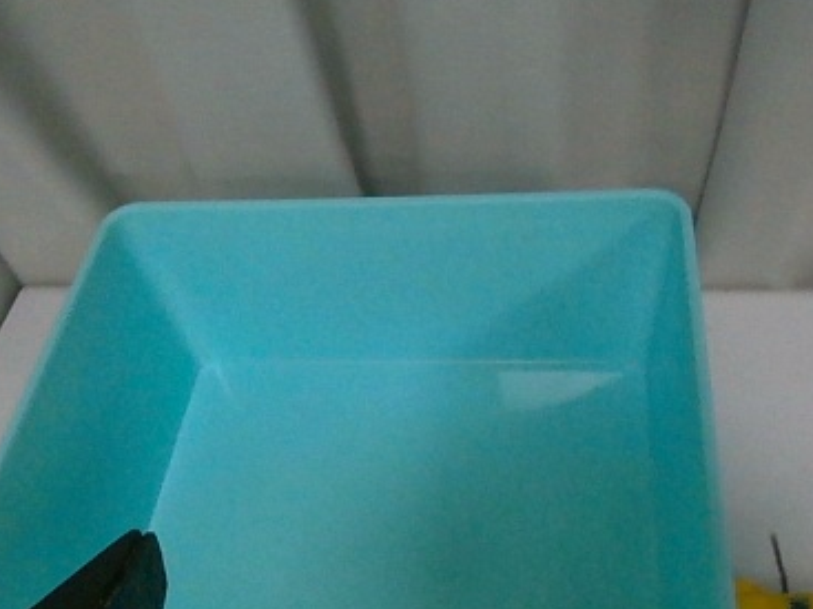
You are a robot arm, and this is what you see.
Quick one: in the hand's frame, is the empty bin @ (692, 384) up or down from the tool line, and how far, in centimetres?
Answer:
8.9 cm down.
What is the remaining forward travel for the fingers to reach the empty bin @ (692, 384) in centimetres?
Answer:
17.4 cm.
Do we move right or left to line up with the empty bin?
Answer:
Right.
